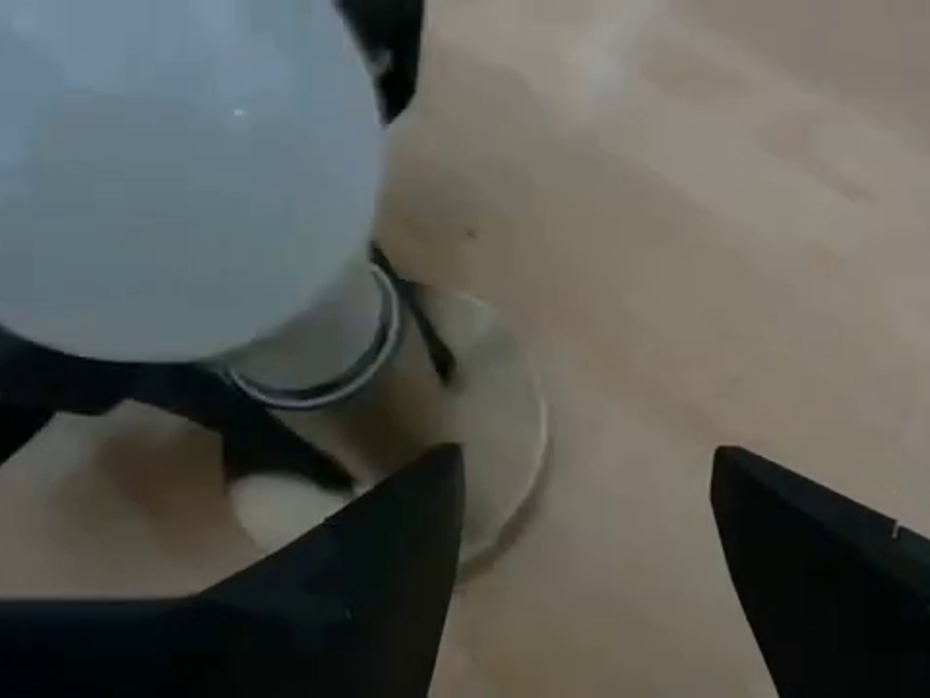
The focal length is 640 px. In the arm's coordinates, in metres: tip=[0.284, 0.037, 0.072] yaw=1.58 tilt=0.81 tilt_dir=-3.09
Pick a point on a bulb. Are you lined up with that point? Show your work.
Bulb: pixel (124, 177)
Where the gripper would land if lowered straight down: (581, 549)
Offset right in the image ~ -0.050 m
Offset up in the image ~ 0.013 m
Image right, in the arm's axes = (cos(yaw), sin(yaw)) = (cos(1.58), sin(1.58)) = (-0.009, 1.000)
Image up, in the arm's axes = (-sin(yaw), cos(yaw)) = (-1.000, -0.009)
Move = offset right * image right + offset up * image up = -0.050 * (-0.009, 1.000) + 0.013 * (-1.000, -0.009) = (-0.013, -0.050) m
Target = tip + move = (0.284, 0.037) + (-0.013, -0.050) = (0.271, -0.013) m
Distance to move = sqrt((-0.013)**2 + (-0.050)**2) = 0.052 m
Lined up (within 0.02 m)? 0.052 >= 0.02, so no
